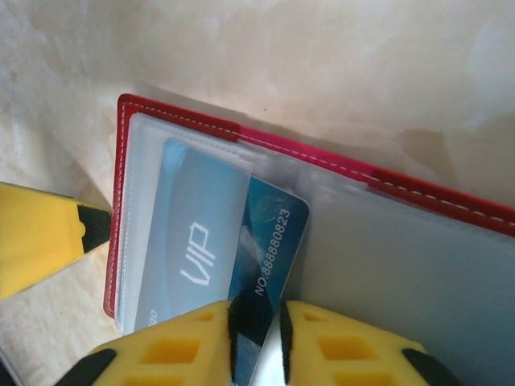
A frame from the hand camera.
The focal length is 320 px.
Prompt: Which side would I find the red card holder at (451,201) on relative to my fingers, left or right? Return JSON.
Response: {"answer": "right"}

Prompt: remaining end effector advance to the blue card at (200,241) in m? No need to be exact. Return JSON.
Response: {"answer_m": 0.02}

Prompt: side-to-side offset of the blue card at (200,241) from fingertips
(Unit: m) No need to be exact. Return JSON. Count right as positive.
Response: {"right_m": -0.02}

